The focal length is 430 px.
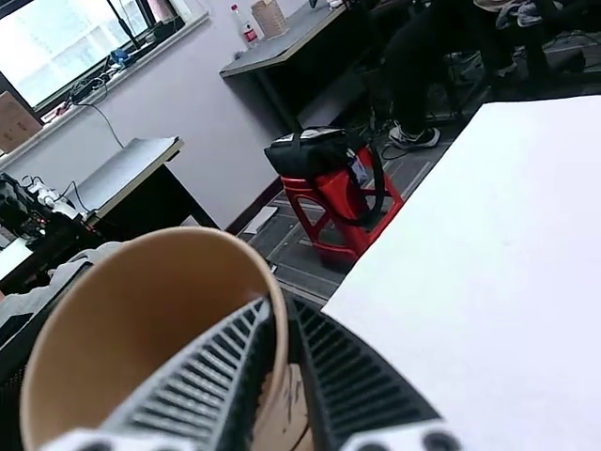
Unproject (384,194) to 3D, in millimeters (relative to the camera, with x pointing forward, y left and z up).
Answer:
(1547, -338, 94)

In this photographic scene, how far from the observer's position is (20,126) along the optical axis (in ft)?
5.907

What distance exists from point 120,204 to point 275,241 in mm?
708

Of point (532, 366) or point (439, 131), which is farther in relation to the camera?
point (439, 131)

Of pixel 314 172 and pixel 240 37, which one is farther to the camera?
pixel 240 37

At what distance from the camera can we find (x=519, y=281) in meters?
0.380

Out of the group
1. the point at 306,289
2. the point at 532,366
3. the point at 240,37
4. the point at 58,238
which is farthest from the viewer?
the point at 240,37

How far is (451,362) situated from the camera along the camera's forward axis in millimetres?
360

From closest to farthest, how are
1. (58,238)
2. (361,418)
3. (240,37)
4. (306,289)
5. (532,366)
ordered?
(361,418) → (532,366) → (58,238) → (306,289) → (240,37)

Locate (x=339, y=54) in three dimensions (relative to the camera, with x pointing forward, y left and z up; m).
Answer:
(2.386, -0.269, 0.923)

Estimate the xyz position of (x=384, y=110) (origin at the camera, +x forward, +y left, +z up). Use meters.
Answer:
(2.275, -0.496, 0.587)

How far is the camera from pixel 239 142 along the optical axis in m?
2.402

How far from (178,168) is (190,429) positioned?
2.239 metres

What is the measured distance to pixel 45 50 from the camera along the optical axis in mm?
1946

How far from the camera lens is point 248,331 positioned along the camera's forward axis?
10.4 centimetres

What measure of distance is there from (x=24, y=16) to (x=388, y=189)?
1751 millimetres

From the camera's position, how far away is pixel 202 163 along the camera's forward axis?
2.293 meters

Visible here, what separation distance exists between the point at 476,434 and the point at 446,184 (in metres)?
0.294

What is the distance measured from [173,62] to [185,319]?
2204 mm

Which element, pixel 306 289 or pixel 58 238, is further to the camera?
pixel 306 289

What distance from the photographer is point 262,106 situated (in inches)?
96.42

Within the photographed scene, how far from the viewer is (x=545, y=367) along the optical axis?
12.61 inches

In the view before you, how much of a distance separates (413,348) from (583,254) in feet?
0.544
